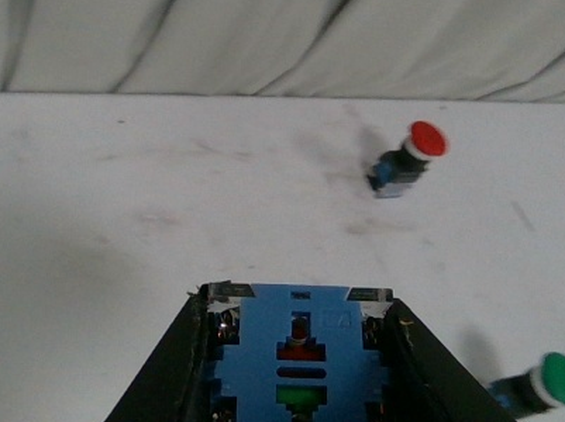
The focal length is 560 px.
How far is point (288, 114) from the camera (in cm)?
53.8
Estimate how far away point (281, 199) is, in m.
0.47
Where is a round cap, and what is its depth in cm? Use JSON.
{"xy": [564, 381], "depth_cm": 37.4}
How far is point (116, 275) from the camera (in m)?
0.38
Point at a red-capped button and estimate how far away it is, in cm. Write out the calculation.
Pixel: (429, 139)
Edges: (410, 127), (445, 151)
Apparent size = √((445 − 410)² + (151 − 127)²) = 42 px
True size ≈ 3.6 cm
Depth = focal length × true size ÷ apparent size = 560 × 3.6 ÷ 42 = 48.0 cm
